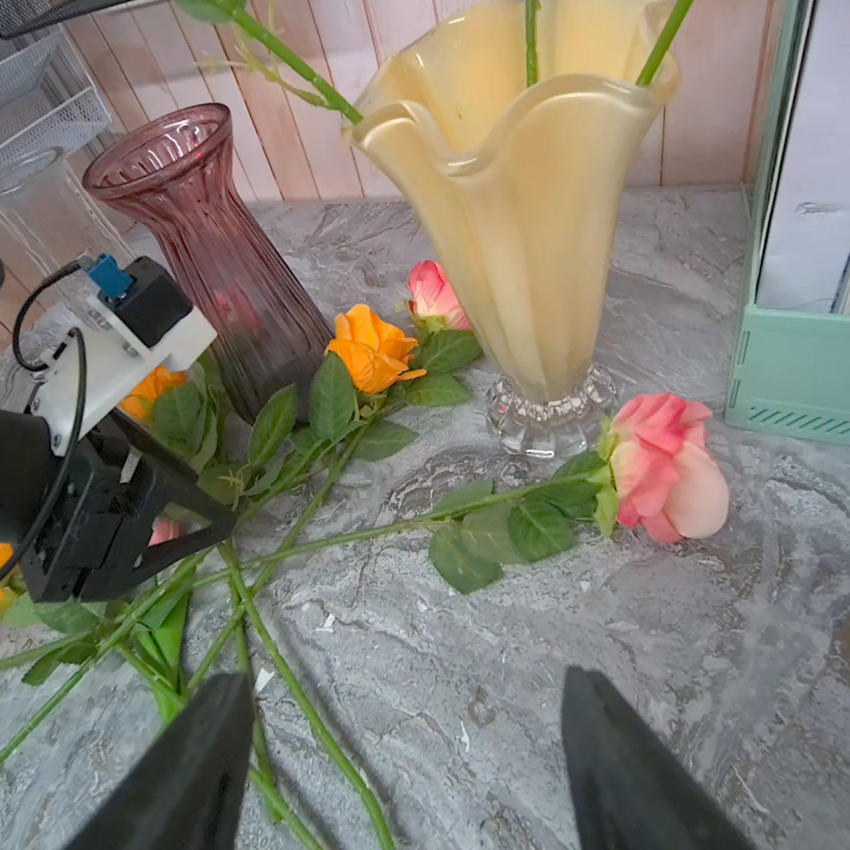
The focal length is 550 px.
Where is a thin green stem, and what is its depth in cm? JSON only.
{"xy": [533, 8], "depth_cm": 28.2}
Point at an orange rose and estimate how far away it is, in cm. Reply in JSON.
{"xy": [373, 347], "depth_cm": 40.6}
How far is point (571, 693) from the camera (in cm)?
9.4
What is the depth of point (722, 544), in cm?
31.0
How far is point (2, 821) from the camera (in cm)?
32.4
